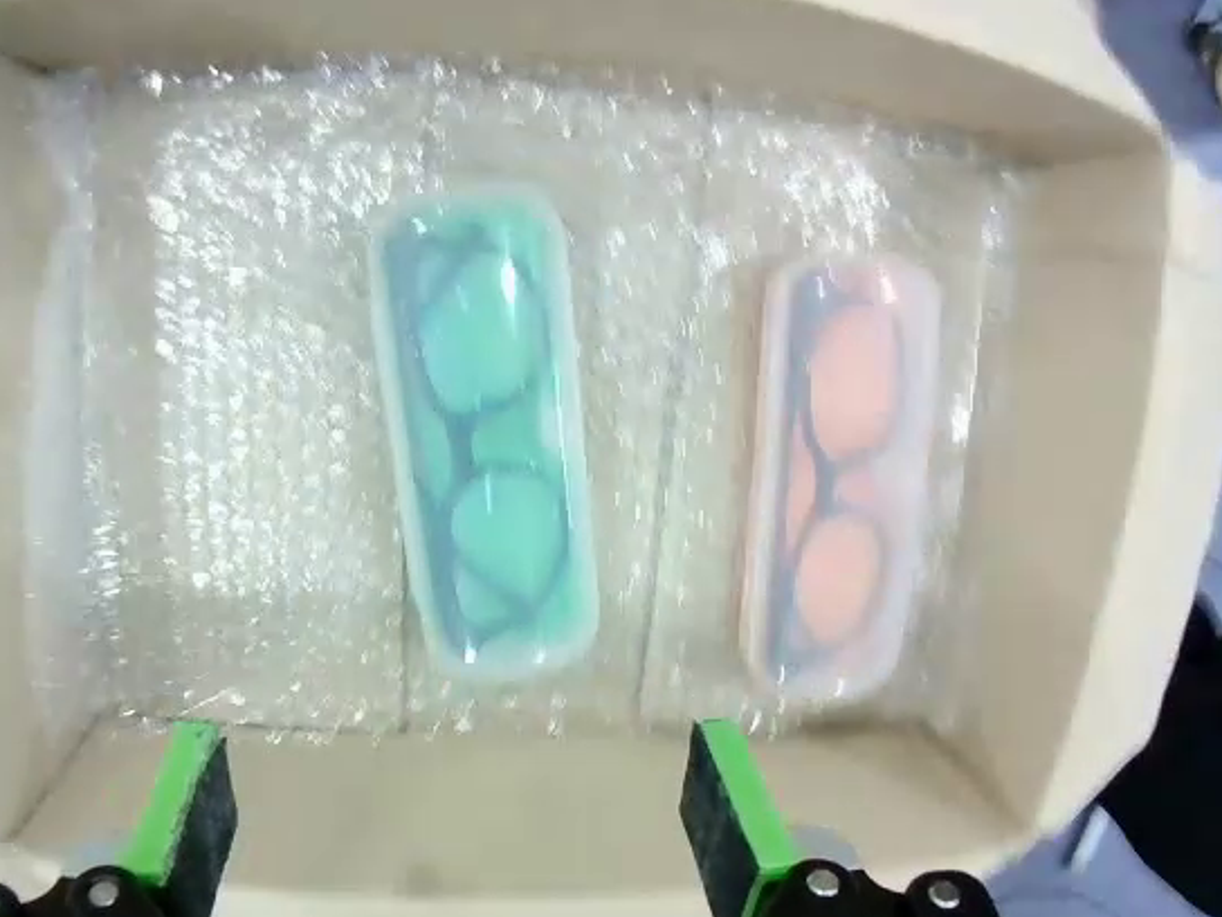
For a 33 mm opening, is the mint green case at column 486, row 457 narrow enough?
no
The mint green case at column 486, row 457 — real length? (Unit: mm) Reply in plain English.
About 169 mm, I think.
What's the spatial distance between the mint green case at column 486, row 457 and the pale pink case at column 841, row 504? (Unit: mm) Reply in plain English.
Roughly 123 mm.
